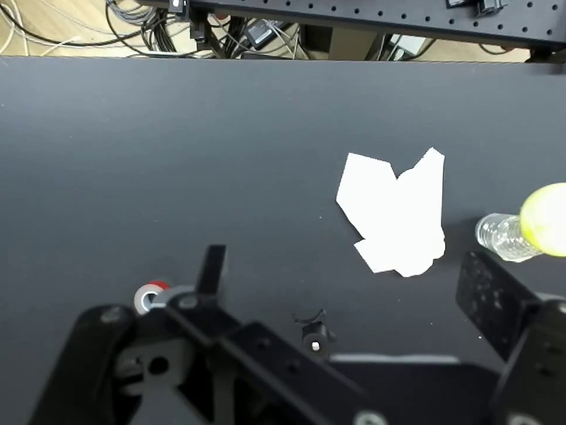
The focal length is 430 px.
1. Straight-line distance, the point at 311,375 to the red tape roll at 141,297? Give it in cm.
around 58.1 cm
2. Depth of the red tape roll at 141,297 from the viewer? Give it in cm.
around 61.6 cm
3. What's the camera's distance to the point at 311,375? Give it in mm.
around 83 mm
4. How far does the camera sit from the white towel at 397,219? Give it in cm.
around 60.4 cm
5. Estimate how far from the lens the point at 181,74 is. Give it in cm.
around 60.5 cm
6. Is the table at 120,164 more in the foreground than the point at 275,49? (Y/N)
Y
